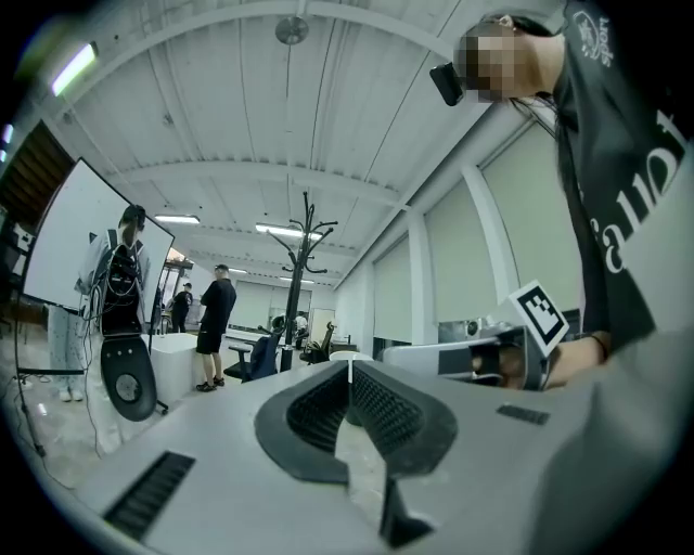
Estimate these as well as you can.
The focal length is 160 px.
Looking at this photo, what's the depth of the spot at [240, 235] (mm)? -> 3267
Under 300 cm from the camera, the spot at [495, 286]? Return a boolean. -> True
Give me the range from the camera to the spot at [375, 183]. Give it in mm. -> 2003
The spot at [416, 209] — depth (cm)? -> 199.7
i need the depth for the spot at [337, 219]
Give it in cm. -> 281.3
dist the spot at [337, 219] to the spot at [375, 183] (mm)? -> 1008
